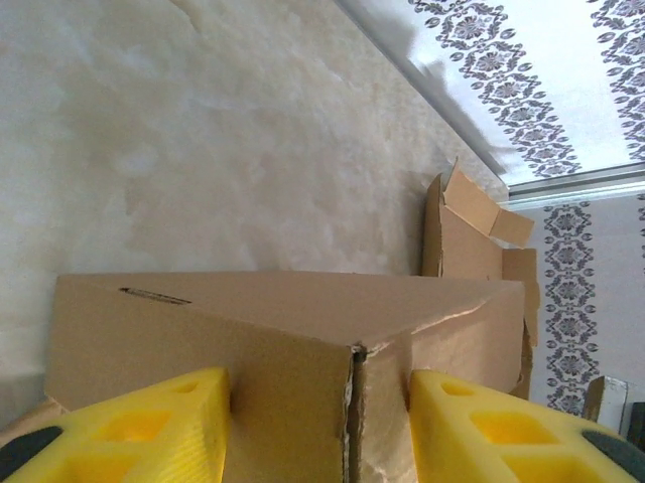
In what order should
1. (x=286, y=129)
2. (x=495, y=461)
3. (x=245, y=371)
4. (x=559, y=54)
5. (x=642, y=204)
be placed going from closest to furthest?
(x=495, y=461) → (x=245, y=371) → (x=286, y=129) → (x=559, y=54) → (x=642, y=204)

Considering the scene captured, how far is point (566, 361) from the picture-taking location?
2.032 ft

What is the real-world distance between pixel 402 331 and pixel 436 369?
0.081ft

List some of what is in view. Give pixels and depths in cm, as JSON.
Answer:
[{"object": "box", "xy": [302, 322], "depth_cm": 9.5}]

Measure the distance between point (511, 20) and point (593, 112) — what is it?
0.679 ft

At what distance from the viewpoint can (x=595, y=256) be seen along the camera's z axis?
0.635 meters

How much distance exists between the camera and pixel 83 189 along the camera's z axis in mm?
194

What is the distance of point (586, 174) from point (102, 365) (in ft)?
2.456

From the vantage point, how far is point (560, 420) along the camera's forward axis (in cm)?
6.7

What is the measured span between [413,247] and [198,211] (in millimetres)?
257

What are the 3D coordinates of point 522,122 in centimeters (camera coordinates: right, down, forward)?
(28.9, -17.2, 55.0)

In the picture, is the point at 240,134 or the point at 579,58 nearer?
the point at 240,134

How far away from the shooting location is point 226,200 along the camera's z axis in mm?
255

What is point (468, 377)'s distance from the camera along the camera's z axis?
0.127m

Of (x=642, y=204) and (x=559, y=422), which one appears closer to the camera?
(x=559, y=422)

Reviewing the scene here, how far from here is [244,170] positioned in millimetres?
267

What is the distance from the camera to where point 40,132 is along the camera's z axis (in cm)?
18.3

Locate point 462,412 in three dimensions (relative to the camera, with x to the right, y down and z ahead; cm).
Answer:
(2.6, 3.0, 7.0)
